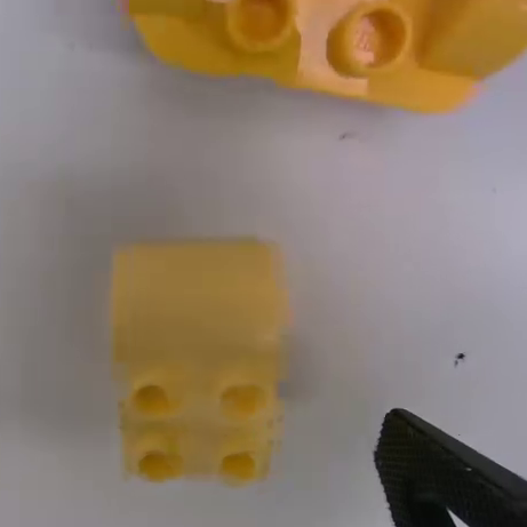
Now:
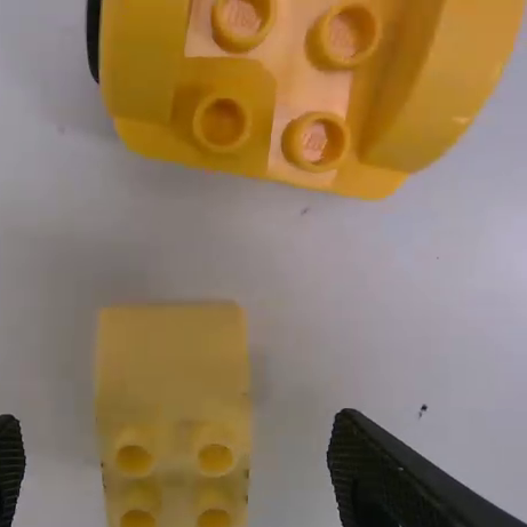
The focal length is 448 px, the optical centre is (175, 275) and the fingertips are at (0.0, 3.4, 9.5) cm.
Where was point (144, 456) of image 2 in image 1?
[164, 397]
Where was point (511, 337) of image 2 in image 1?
out of view
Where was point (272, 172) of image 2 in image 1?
[318, 79]
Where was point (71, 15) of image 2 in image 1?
out of view
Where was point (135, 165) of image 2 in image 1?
[157, 82]
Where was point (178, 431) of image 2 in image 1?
[200, 374]
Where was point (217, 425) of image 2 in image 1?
[242, 369]
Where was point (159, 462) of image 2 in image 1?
[180, 404]
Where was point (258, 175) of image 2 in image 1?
[302, 84]
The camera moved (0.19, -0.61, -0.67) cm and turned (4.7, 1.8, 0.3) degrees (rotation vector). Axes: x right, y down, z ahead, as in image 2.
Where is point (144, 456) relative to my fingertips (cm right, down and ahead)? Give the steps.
Match in image 1: (164, 397)
Lens distortion: small, but the parallax is too slight for a reliable depth
Depth: about 8.3 cm
Right of the camera = (x - centre x) * depth / focal length = (144 - 175) * 8.3 / 448 = -0.6 cm
Down from the camera = (y - centre y) * depth / focal length = (456 - 275) * 8.3 / 448 = 3.4 cm
From the fingertips = (right, down, depth) - fingertips = (-0.6, 3.4, 8.3) - (0.0, 3.4, 9.5) = (-0.6, 0.0, -1.2) cm
Would closing now pinch that exact spot? yes
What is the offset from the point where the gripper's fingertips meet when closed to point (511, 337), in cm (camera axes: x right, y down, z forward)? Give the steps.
Match in image 1: out of view, so can't triangulate
Depth: about 10.8 cm
Right of the camera = (x - centre x) * depth / focal length = (511 - 175) * 10.8 / 448 = 8.1 cm
Down from the camera = (y - centre y) * depth / focal length = (337 - 275) * 10.8 / 448 = 1.5 cm
From the fingertips = (right, down, depth) - fingertips = (8.1, 1.5, 10.8) - (0.0, 3.4, 9.5) = (8.1, -1.9, 1.3) cm
Would closing now pinch that exact spot? no
